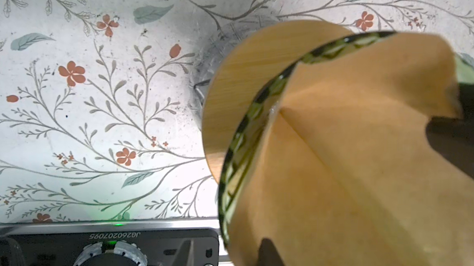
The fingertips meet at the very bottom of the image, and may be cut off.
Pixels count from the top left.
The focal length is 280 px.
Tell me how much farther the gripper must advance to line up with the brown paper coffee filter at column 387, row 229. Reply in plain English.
To be level with the brown paper coffee filter at column 387, row 229, the gripper must still advance 0.6 inches.
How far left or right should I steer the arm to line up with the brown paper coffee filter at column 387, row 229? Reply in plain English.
In the left-right direction, the brown paper coffee filter at column 387, row 229 is displaced from the claw by 2.6 inches to the right.
